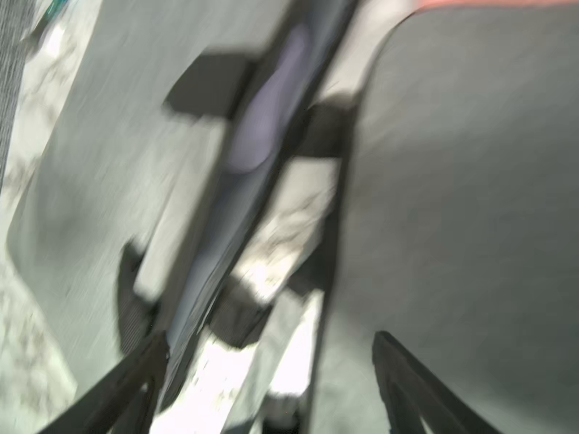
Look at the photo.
Distance, the point at (x=421, y=143) to the point at (x=539, y=110)? (Unit: centimetres) A rough figure will do. Don't use digits. -> five centimetres
Judging from the image, how far is the point at (x=523, y=29) from the point at (x=401, y=116)? (Unit: centimetres) A rough figure will do. Don't use digits. -> six centimetres
Determine the distance from the point at (x=101, y=222) to the point at (x=449, y=217). (Unit: centimetres) A rough figure will do. Don't use digits. -> twenty-four centimetres
Camera-to-point at (x=182, y=19) range? (Unit: centimetres) A rough figure will do. Don't use digits. -> seventeen centimetres
please estimate depth for the point at (x=539, y=110)
(Unit: centimetres) A rough figure will do. Don't use digits. -> eleven centimetres
How far away does the point at (x=523, y=29) sit from the point where this was shot? (Unit: centimetres) A rough figure will do. Don't use digits. -> twelve centimetres
